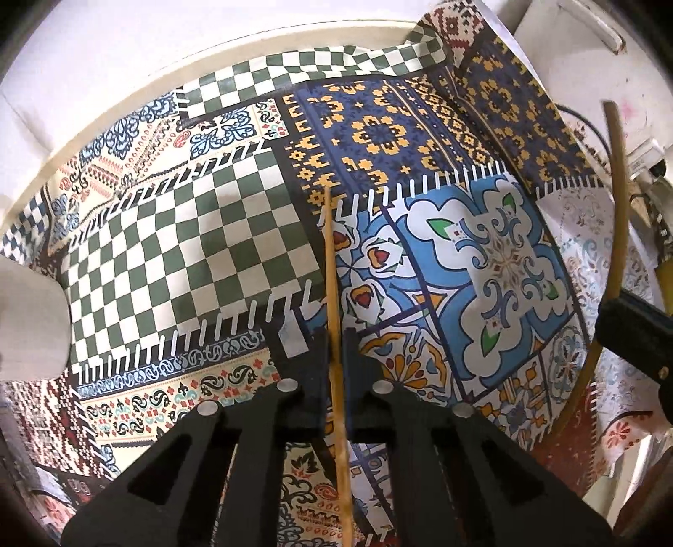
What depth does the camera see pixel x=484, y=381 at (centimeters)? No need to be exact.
12 cm
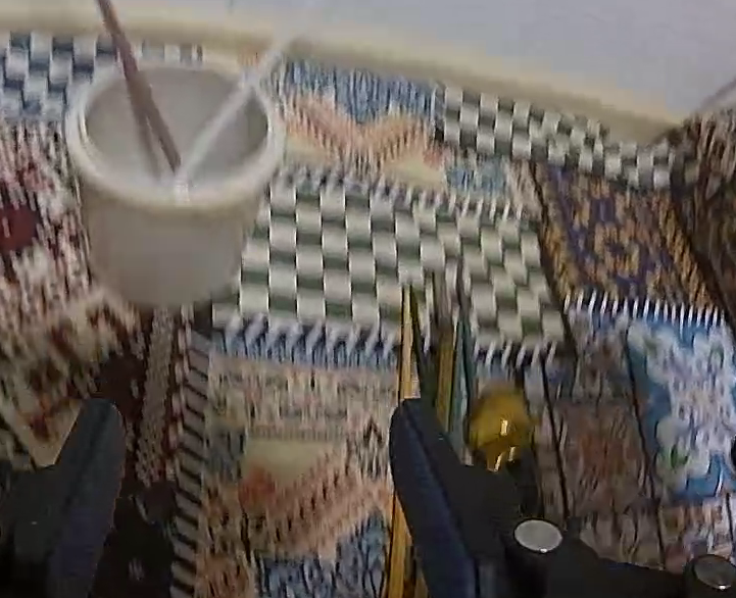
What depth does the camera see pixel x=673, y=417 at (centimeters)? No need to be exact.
36 cm
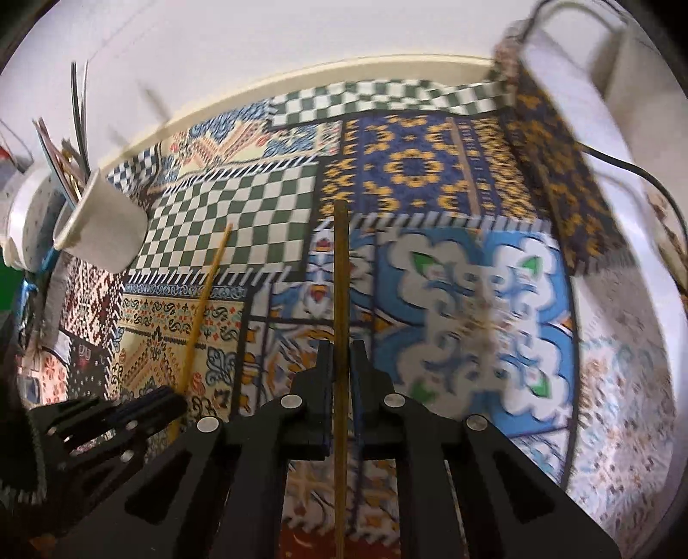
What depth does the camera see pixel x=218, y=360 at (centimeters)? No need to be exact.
16 cm
